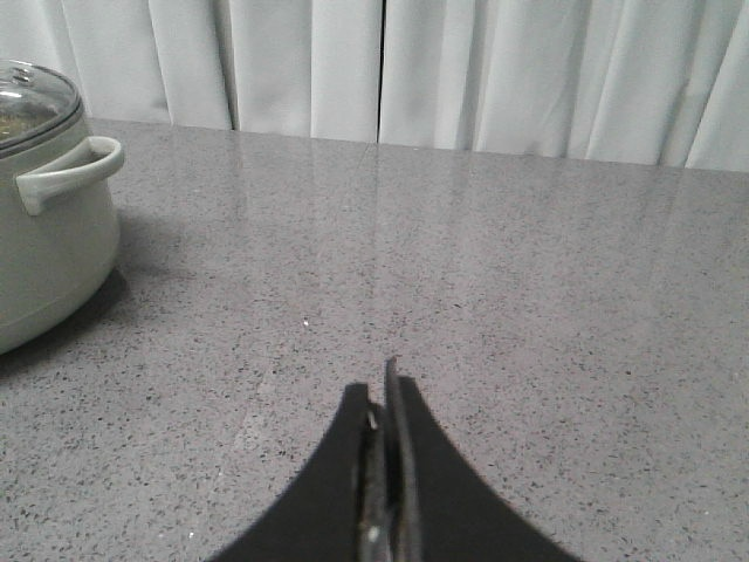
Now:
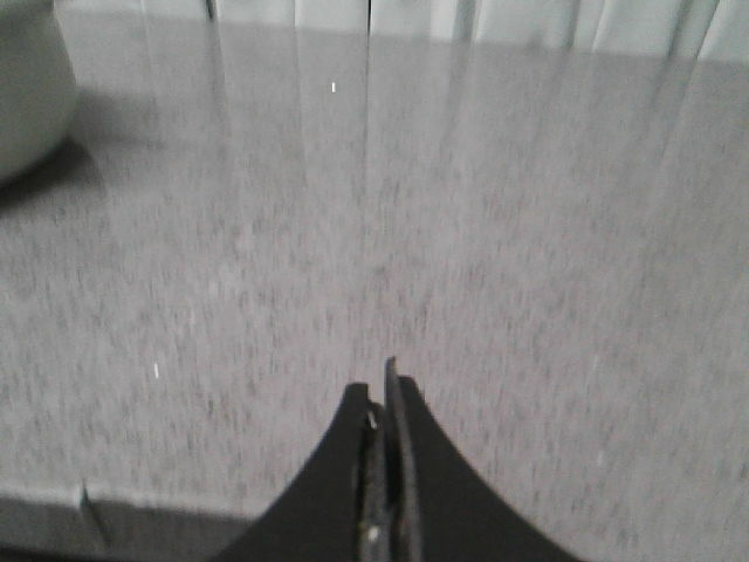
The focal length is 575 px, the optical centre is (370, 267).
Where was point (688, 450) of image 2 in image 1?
out of view
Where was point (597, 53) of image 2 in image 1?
[590, 160]
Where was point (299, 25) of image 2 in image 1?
[314, 136]
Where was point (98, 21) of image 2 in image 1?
[131, 134]
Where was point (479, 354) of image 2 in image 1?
hidden
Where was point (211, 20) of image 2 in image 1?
[233, 132]
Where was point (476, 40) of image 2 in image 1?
[477, 151]
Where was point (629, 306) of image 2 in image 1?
[615, 454]
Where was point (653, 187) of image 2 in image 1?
[640, 319]
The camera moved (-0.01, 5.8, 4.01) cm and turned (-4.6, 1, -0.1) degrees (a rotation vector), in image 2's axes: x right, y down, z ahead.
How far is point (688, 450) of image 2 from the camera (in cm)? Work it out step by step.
Same point in image 1: out of view, so can't triangulate
Depth ≈ 22.3 cm
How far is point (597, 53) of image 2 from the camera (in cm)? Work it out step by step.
Same point in image 1: (590, 160)
Lens distortion: small
With the camera's turn undone = (590, 160) rotated by (4.6, -1, 0.1) degrees = (583, 113)
Parallax in y = 113 − 53 = 60 px
Pixels from centre = 113 − 267 = -154 px
Depth = (focal length × move down − pixels from centre × move ahead) / parallax = (575 × 5.8 − (-154) × 4.01) / 60 = (3335 − (-617.54)) / 60 = 3952.54 / 60 = 65.9 cm
